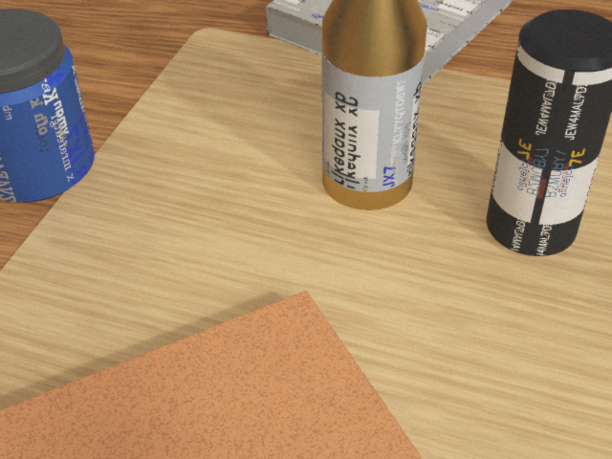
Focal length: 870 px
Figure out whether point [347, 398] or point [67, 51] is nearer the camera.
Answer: Point [347, 398] is closer.
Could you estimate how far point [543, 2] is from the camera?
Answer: The camera is 71.5 centimetres from point [543, 2].
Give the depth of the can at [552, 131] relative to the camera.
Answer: Looks like 43.9 centimetres.
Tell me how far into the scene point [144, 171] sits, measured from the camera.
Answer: 56.5 centimetres or so.
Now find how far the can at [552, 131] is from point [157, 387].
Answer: roughly 23.3 centimetres
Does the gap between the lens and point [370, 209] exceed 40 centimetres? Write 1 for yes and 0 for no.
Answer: 1
